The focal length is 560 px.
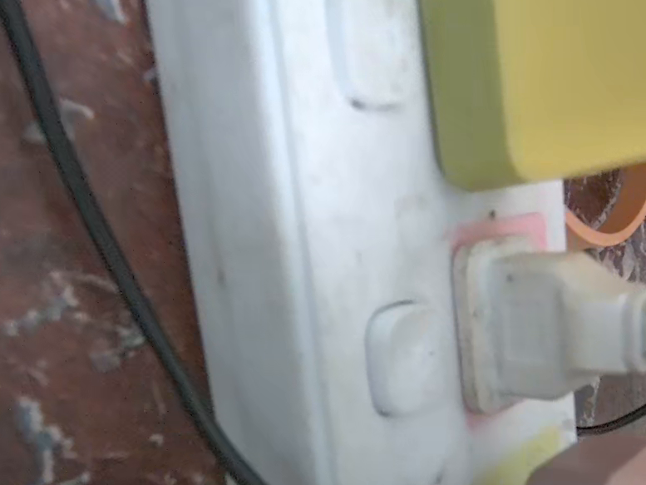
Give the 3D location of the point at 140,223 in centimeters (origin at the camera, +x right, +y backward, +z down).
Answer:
(-2.8, -8.9, -0.2)

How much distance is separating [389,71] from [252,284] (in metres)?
0.034

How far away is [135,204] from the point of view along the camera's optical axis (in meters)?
0.089

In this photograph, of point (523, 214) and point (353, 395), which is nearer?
point (353, 395)

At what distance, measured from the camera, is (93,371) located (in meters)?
0.082

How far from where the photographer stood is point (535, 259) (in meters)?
0.087

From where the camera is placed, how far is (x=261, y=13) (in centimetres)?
7.4

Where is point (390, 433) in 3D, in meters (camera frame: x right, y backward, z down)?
(0.010, -0.081, 0.027)

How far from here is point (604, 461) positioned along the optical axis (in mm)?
81

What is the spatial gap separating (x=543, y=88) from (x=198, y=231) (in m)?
0.051

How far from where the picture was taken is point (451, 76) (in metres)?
0.085

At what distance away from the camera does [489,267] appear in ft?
0.299

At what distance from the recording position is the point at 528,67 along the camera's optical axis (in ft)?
0.249

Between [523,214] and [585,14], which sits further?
[523,214]

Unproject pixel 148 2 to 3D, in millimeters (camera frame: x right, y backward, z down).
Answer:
(-26, -90, -32)

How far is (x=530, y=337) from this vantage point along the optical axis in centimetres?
8.6

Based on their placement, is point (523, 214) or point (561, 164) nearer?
point (561, 164)

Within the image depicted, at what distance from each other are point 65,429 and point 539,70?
0.259 ft

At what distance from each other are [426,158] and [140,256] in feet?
0.153
